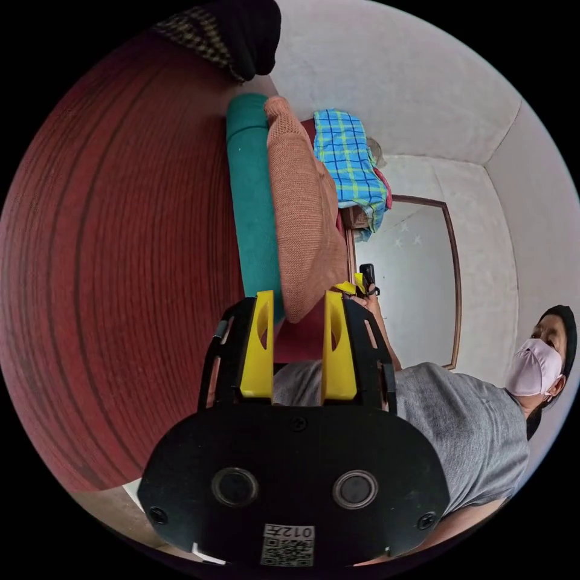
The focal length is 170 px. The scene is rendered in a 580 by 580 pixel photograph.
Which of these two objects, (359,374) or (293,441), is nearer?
(293,441)

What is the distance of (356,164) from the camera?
870mm

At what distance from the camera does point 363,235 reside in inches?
46.29

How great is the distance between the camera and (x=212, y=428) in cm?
4.4

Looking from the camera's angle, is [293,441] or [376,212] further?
[376,212]

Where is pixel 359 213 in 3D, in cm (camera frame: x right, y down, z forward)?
(45.0, -53.9, 100.7)

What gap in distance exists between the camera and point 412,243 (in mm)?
1274

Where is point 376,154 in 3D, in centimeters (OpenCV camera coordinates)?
(78.2, -129.4, 113.2)

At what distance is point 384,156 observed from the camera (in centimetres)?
118.3

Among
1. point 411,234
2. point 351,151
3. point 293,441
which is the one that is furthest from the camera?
point 411,234

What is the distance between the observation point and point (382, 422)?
4.5 centimetres

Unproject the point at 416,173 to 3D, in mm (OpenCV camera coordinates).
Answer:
(1184, -1149, 1092)

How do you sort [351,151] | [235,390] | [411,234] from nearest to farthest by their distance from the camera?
[235,390] < [351,151] < [411,234]

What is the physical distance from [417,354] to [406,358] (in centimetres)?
12.8

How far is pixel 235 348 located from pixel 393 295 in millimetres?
1706

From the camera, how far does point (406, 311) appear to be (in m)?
1.431

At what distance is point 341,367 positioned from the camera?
0.072m

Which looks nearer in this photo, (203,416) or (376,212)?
(203,416)

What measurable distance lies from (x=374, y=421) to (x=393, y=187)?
71.22 inches

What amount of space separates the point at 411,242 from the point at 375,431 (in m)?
1.708

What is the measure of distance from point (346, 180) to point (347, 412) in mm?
1211

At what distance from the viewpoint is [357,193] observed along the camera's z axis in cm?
89.7

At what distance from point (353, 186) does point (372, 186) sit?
0.401 ft
